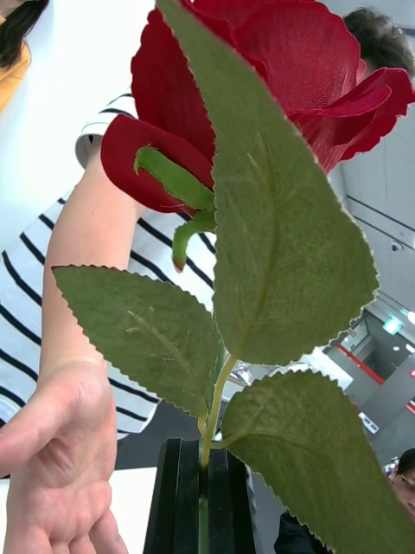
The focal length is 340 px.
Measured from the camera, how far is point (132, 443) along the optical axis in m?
2.180

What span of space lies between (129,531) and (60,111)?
1591 mm

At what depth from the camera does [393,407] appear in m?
4.700

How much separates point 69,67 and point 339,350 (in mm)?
4889

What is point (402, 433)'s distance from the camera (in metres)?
4.624

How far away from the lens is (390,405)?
4.713 meters

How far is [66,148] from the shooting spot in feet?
5.340

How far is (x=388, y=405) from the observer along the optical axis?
4717 millimetres

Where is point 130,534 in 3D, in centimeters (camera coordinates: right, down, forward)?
(-13.6, 46.4, 60.4)

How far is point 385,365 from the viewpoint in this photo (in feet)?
16.291

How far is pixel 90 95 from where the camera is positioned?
155.8 centimetres

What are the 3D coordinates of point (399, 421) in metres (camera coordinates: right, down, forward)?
(2.704, 2.003, 4.670)

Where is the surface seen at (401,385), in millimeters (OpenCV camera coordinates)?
(2777, 1536, 4760)

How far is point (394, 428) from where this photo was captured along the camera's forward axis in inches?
182.95

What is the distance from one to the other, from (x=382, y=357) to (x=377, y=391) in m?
0.515
